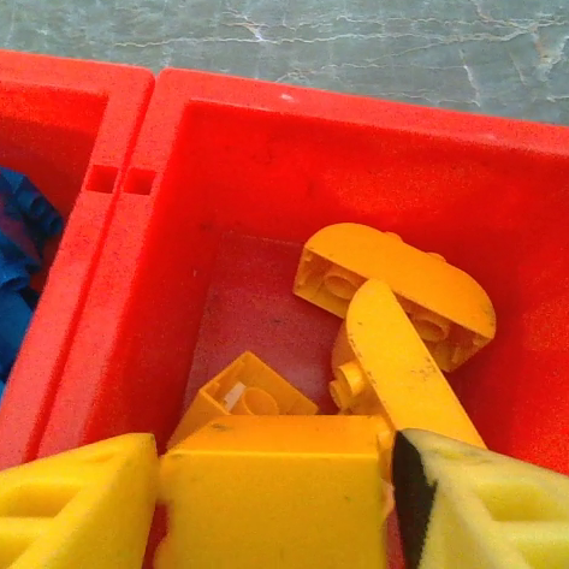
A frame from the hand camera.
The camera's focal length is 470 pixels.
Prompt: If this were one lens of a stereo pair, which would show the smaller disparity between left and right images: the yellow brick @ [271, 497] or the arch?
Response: The arch

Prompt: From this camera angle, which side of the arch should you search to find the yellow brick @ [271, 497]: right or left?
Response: Left

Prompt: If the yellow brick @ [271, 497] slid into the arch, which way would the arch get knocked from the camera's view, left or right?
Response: Right

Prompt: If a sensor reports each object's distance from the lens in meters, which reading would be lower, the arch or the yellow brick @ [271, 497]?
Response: The yellow brick

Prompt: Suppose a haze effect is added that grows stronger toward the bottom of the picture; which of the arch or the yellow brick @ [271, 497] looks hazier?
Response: The yellow brick

